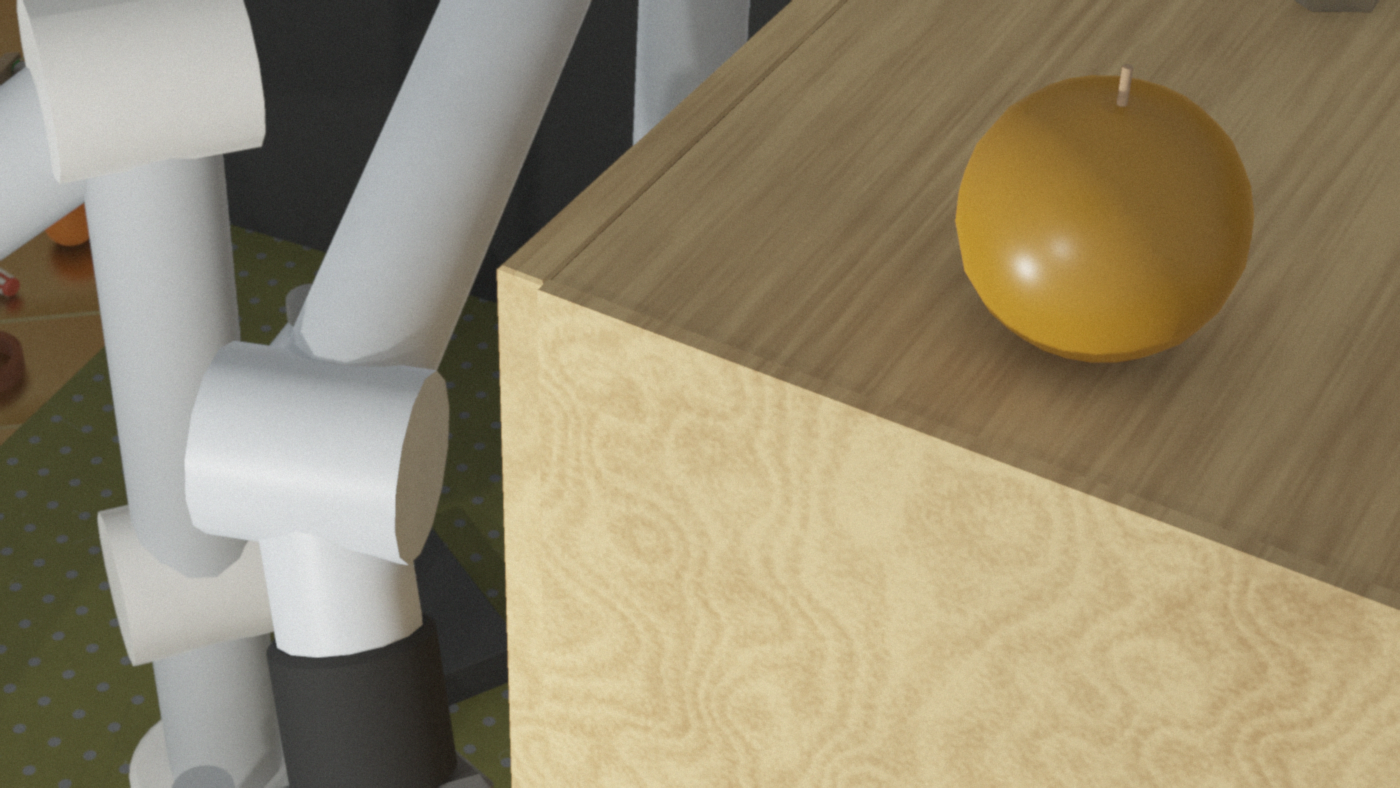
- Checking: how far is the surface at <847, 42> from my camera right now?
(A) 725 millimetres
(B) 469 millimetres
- (A) 725 millimetres
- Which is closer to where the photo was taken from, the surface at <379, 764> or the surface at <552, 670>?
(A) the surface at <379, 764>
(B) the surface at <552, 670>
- (B) the surface at <552, 670>
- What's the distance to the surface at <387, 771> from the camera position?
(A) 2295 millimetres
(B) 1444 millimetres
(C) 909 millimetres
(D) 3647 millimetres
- (C) 909 millimetres
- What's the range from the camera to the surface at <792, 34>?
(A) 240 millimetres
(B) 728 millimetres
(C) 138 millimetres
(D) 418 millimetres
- (B) 728 millimetres
